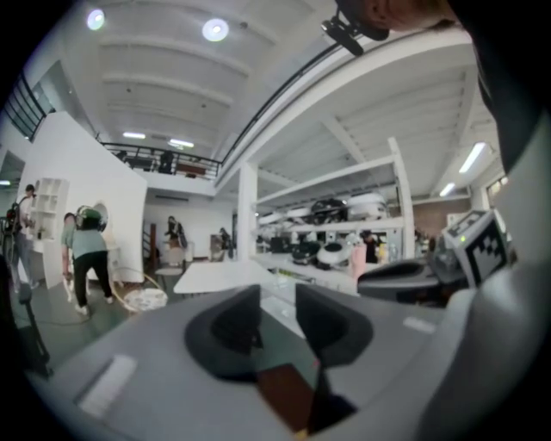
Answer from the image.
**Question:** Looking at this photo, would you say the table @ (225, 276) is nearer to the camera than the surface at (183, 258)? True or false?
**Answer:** true

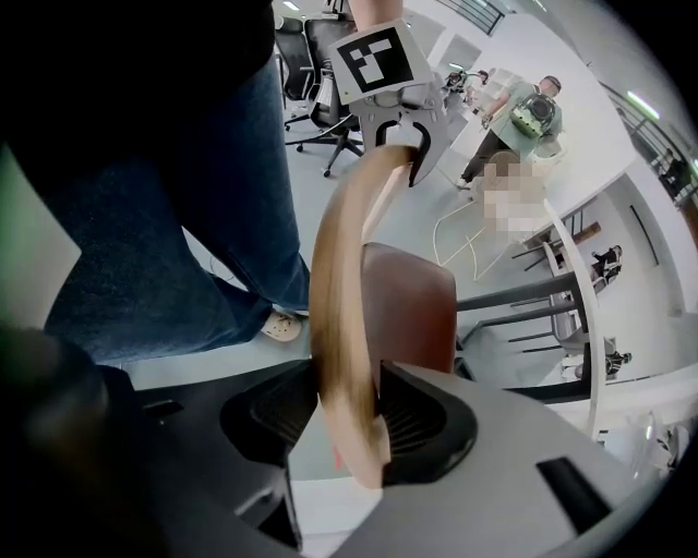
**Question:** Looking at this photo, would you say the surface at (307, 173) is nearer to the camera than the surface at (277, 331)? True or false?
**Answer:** false

